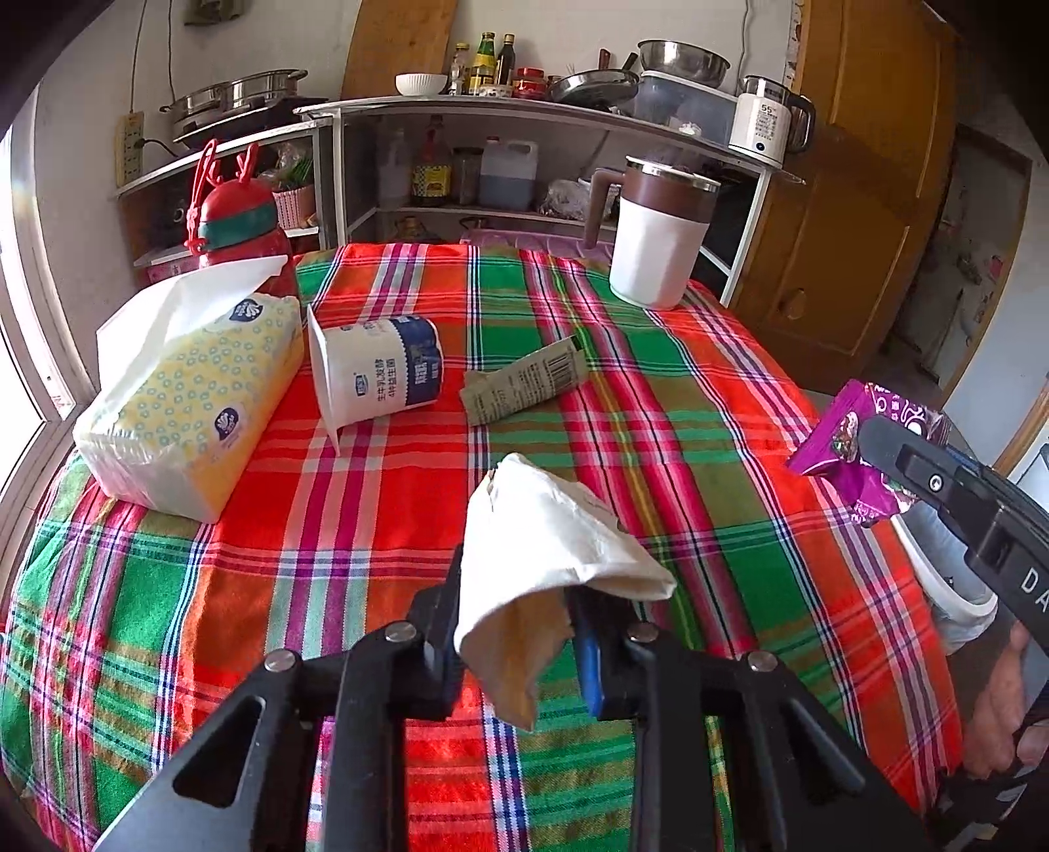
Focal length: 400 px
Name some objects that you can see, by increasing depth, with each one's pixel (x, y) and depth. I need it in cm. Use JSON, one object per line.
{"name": "red water bottle", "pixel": [236, 219], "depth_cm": 18.0}
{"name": "white electric kettle", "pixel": [666, 212], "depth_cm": 27.3}

